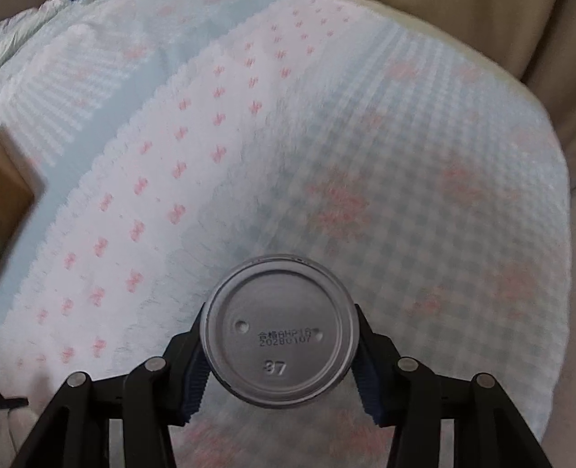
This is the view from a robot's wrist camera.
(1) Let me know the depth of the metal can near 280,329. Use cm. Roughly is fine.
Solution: 9 cm
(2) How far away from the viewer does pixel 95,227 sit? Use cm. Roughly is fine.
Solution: 19 cm
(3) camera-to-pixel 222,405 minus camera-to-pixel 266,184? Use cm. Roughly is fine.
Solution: -6 cm
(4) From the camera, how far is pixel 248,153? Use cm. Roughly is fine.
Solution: 22 cm
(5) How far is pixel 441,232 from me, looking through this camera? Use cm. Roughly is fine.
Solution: 19 cm
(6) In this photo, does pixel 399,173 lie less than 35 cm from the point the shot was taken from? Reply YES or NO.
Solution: YES
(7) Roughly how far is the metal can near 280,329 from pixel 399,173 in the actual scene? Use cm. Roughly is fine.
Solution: 18 cm
